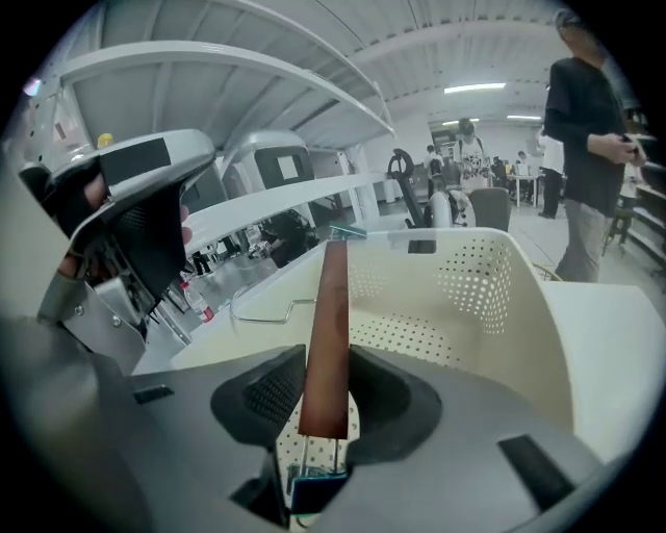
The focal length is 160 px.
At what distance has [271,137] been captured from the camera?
41.1 cm

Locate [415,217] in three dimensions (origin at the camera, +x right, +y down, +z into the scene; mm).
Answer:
(487, -305, 806)

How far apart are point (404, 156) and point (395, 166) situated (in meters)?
0.103

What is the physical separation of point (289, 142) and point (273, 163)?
0.120 metres

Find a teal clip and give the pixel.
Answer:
[350,232]

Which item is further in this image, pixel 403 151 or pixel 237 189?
pixel 403 151

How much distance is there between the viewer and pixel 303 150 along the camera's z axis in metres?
0.504

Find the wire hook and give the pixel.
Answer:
(273, 321)

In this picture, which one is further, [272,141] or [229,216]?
[272,141]

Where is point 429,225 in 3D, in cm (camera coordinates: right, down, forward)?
(61.4, -28.1, 86.2)

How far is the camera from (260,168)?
411mm

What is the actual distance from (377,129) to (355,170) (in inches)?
23.92

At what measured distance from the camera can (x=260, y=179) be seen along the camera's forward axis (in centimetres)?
42.2

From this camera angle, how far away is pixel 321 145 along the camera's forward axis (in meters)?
1.163

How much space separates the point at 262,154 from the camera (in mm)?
402

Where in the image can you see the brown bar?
(331, 323)

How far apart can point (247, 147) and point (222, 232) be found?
0.364 metres

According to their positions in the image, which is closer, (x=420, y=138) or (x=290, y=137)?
(x=290, y=137)

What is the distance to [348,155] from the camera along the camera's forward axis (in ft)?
5.050

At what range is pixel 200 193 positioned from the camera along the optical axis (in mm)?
271
